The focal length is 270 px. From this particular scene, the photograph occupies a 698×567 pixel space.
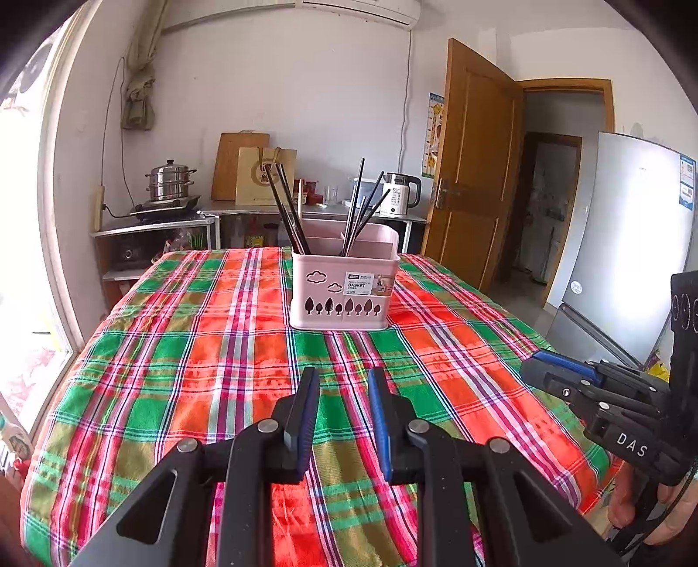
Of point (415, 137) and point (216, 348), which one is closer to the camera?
point (216, 348)

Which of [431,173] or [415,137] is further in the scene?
[431,173]

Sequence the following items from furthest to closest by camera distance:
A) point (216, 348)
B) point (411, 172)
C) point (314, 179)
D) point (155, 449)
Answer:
point (411, 172) → point (314, 179) → point (216, 348) → point (155, 449)

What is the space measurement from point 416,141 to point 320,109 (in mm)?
702

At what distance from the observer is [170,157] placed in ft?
3.98

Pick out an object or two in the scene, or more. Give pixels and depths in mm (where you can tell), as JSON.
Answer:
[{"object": "plaid cloth", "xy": [196, 348], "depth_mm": 302}, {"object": "steamer pot", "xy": [170, 181], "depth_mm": 1051}, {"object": "pink plastic basket", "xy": [345, 283], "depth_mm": 359}, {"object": "fridge", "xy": [632, 244]}, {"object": "white kettle", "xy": [398, 194], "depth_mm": 1296}, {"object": "wooden door", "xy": [475, 165], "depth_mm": 1354}]

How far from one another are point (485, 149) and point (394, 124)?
2.065 ft

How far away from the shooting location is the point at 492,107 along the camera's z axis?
46.59 inches

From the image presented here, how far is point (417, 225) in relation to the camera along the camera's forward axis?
56.91 inches

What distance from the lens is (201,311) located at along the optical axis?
375mm

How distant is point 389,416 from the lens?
8.5 cm

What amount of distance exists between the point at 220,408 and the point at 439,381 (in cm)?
24.9

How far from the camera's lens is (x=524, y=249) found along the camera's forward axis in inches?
120.18

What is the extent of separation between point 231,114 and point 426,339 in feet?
5.53

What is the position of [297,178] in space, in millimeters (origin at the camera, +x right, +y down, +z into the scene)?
(-304, -794, 1530)

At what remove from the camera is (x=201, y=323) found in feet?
1.14

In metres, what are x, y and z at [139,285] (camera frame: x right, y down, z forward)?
(-0.404, -0.038, 0.411)

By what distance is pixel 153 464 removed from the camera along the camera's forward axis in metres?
0.15
